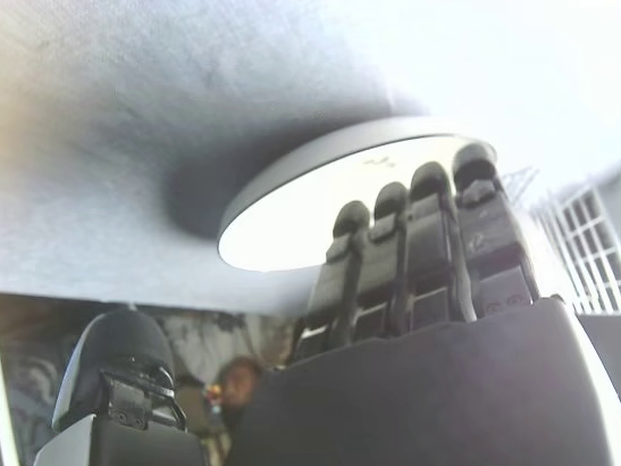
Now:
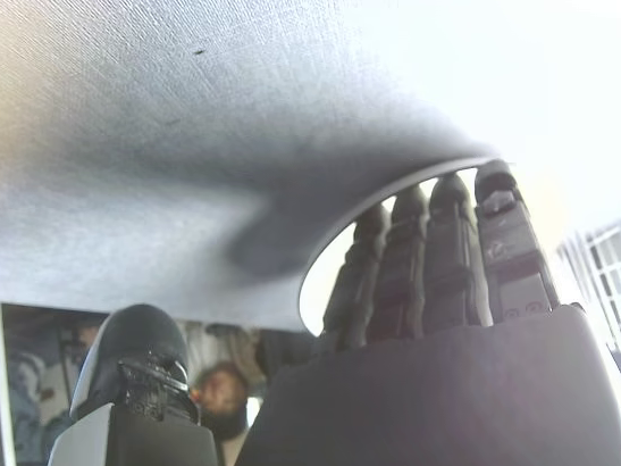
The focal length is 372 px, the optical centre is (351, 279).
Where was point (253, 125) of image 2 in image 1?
[139, 46]
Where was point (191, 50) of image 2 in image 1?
out of view
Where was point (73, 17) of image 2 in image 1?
out of view
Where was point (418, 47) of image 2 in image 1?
out of view
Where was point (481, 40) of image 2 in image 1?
out of view
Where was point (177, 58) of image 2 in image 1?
out of view
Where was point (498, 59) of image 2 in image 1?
out of view
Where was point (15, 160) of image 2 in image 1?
out of view
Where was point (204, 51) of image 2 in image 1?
out of view
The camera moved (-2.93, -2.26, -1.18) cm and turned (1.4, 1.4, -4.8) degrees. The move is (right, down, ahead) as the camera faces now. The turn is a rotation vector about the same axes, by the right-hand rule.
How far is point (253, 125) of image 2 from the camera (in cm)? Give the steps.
In image 1: (139, 46)
Lens distortion: small
Corrected for the turn = (139, 46) rotated by (-1.4, -1.4, 4.8) degrees = (150, 38)
Parallax in x = 150 − 253 = -103 px
Pixels from centre = 150 − 351 = -201 px
Depth = (focal length × move right − pixels from centre × move ahead) ÷ parallax = (372 × (-2.93) − (-201) × (-1.18)) ÷ (-103) = (-1089.96 − 237.18) ÷ (-103) = -1327.14 ÷ (-103) = 12.9 cm
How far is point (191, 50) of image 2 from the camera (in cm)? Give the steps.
In image 1: out of view, so can't triangulate
Depth ≈ 9.2 cm
